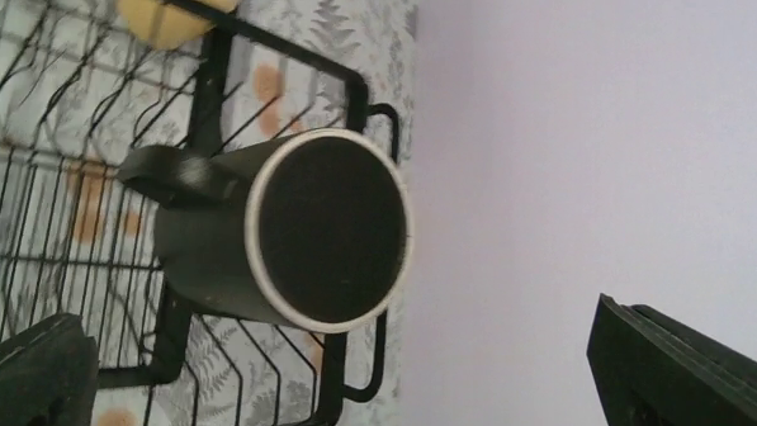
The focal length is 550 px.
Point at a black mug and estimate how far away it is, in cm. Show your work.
Pixel: (283, 221)
Opposite edges: (259, 144), (277, 323)
Span in pixels = sqrt((277 - 259)^2 + (323 - 144)^2) = 180 px
Physical span: about 7.1 cm
Depth = focal length * physical span / span in pixels = 550 * 7.1 / 180 = 21.7 cm
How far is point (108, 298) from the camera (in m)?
0.457
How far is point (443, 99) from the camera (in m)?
0.766
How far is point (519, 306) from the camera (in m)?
0.629
